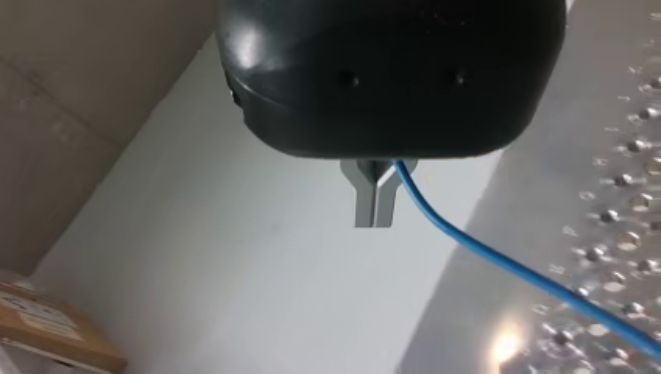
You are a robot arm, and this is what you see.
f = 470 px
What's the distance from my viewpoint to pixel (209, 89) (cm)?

204.0 centimeters.

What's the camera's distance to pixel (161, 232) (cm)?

163.3 centimeters.

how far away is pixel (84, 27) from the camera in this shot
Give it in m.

1.944 meters.

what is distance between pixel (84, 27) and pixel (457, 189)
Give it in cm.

171.2 centimeters.

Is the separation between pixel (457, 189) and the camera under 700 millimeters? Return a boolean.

False

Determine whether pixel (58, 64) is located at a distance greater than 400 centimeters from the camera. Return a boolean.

False

